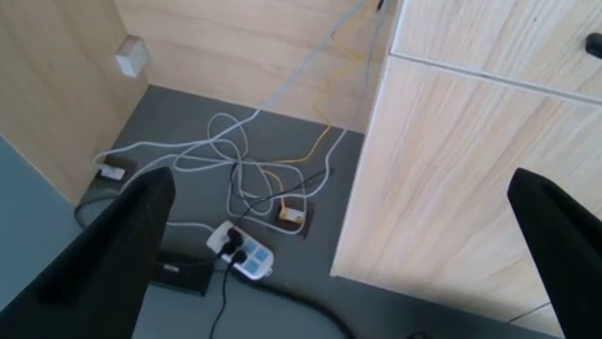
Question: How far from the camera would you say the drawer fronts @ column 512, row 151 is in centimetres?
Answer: 50.8 centimetres

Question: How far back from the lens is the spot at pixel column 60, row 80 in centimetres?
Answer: 99.4 centimetres

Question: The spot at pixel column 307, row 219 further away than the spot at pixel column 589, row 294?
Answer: yes

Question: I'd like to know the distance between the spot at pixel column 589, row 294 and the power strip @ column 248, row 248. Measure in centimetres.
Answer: 101.3 centimetres

